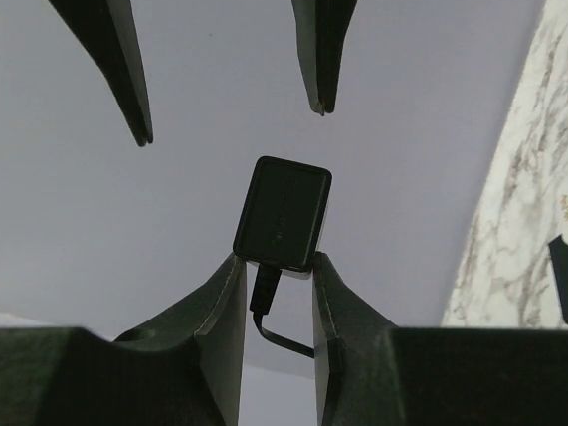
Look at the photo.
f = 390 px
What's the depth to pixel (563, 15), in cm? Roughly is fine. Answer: 50
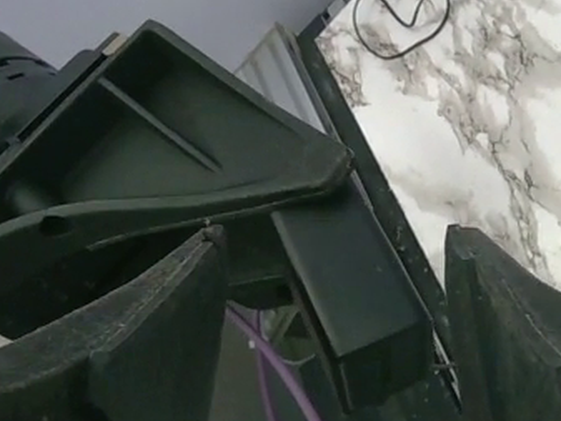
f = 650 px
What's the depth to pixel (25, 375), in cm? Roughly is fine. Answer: 8
